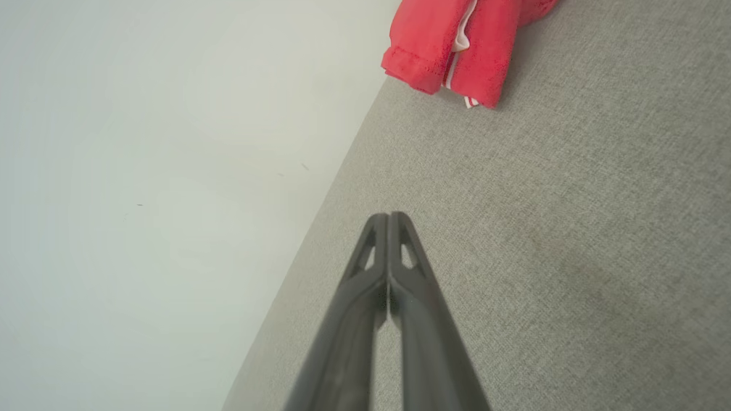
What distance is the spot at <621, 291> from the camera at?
11.6 cm
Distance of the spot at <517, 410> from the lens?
13.6 cm
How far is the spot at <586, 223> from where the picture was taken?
13.3 cm
